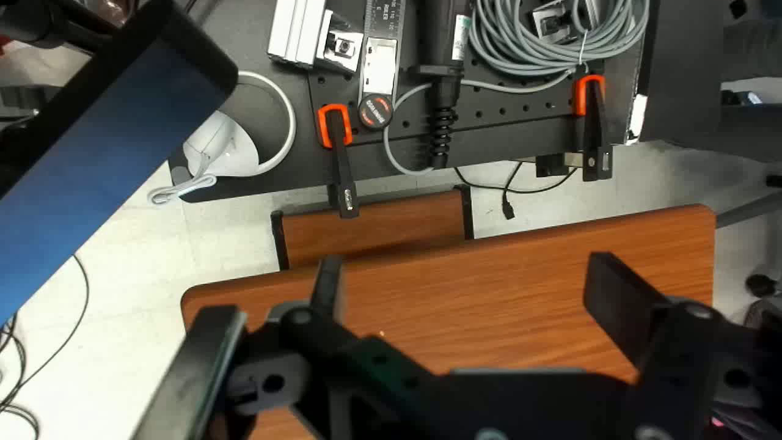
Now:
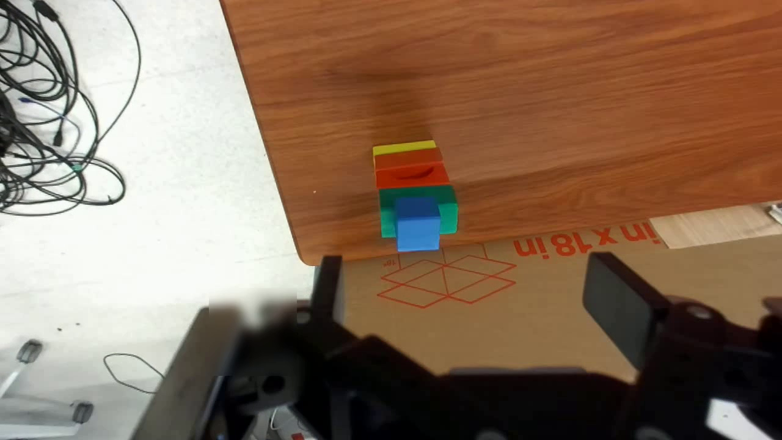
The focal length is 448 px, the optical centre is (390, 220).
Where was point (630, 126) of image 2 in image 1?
hidden
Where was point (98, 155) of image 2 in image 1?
[16, 401]
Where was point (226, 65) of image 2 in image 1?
[173, 306]
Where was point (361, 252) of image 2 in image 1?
out of view
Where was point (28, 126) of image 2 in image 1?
out of view
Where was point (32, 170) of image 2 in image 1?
out of view
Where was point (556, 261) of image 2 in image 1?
out of view
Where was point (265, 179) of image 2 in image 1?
hidden
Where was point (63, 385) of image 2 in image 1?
out of view
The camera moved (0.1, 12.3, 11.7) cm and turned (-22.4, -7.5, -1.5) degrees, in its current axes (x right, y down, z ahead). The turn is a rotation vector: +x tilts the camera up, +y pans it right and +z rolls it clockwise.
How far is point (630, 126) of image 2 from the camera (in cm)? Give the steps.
In image 1: hidden, so can't triangulate
Depth by eye: about 44.5 cm
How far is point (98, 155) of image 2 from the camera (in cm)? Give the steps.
In image 1: (16, 401)
Lens distortion: small
Without the rotation = (16, 401) rotated by (22.4, 7.5, 1.5) degrees = (124, 202)
Shift in y = 202 - 155 = 47 px
Pixels from centre = 202 - 220 = -18 px
Depth = (focal length * move down - pixels from centre * move ahead) / shift = (448 * 12.3 - (-18) * 11.7) / 47 = (5510.4 - (-210.6)) / 47 = 5721 / 47 = 121.7 cm
